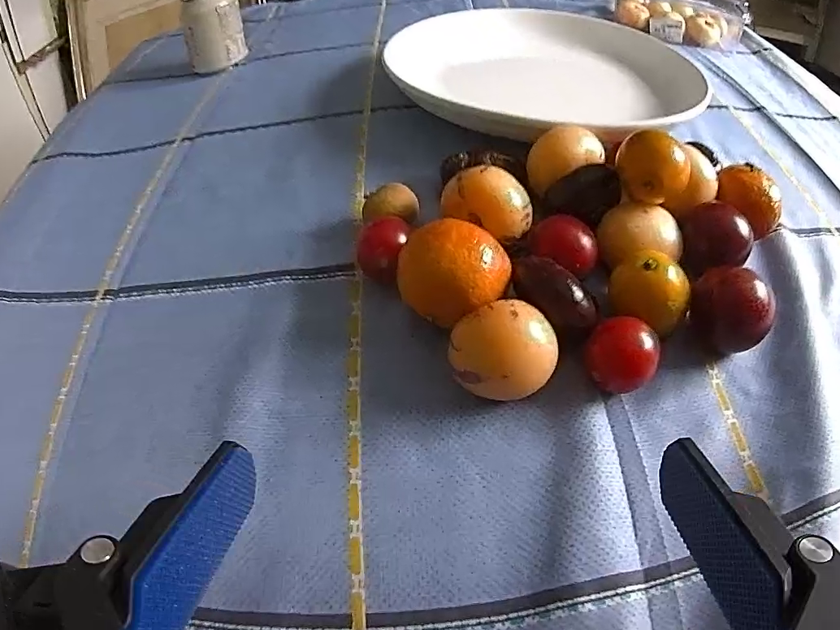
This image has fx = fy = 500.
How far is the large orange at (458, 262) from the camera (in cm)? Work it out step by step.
True span ≈ 4.4 cm
Edges: (401, 297), (496, 240)
Span in pixels = sqrt((496 - 401)^2 + (297 - 240)^2) = 111 px
Distance = focal length * true span / span in pixels = 500 * 4.4 / 111 = 19.8 cm
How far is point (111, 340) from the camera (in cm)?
21.5
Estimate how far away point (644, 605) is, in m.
0.140
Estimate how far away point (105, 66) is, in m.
1.091
